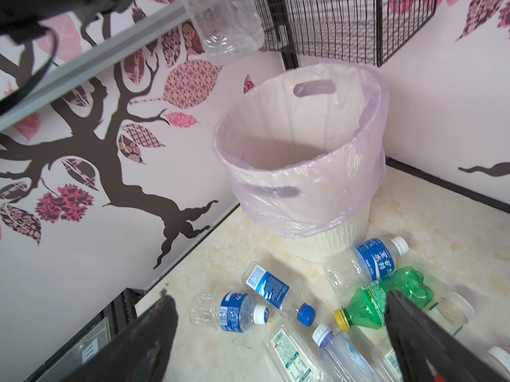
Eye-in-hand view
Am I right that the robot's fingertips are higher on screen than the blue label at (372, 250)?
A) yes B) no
B
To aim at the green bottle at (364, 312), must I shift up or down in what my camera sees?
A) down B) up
A
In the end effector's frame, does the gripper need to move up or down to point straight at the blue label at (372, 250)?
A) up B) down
B
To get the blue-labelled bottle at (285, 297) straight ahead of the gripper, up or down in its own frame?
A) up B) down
B
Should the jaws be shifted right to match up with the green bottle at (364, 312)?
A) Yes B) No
A
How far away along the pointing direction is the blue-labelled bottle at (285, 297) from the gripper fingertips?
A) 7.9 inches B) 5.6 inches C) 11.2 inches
A
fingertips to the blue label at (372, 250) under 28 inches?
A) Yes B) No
A
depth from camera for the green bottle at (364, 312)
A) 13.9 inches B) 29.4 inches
A
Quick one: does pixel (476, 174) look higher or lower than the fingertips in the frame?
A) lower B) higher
B
